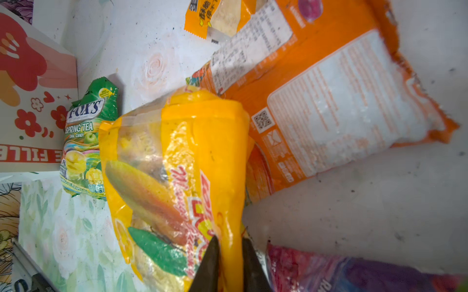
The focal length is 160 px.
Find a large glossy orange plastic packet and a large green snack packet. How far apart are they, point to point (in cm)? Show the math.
Large glossy orange plastic packet: pixel (174, 148), depth ~ 9.6 cm
Large green snack packet: pixel (95, 108), depth ~ 23.6 cm
Difference across the image ~ 17.1 cm
Depth difference = 23.6 - 9.6 = 14.0 cm
Total distance = sqrt(difference across the image**2 + depth difference**2) = sqrt(17.1**2 + 14.0**2) = 22.1 cm
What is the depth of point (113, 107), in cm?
23.2
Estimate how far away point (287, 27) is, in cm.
9.8
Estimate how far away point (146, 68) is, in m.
0.22
